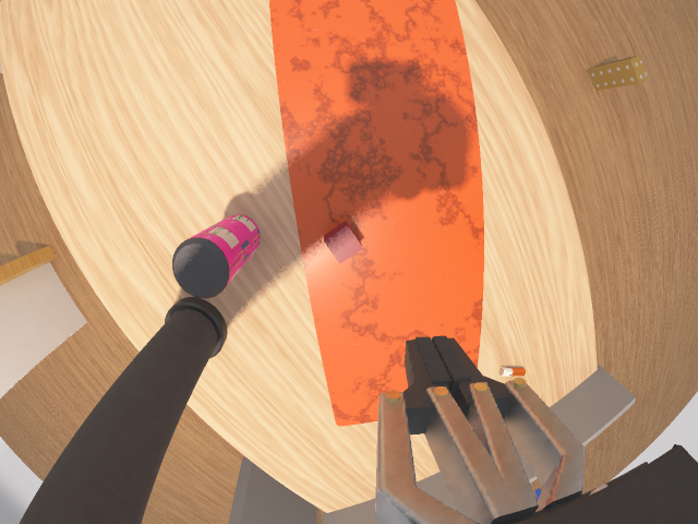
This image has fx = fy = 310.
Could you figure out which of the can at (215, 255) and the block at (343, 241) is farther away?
the block

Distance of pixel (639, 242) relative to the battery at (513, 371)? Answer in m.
1.570m

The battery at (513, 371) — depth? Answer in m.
0.439m

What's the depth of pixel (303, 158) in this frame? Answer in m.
0.337m

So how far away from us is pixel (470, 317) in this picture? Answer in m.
0.414m

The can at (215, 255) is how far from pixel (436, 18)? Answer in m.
0.375m

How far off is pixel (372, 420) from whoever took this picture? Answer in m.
0.459m

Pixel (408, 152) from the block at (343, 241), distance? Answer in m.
0.131m

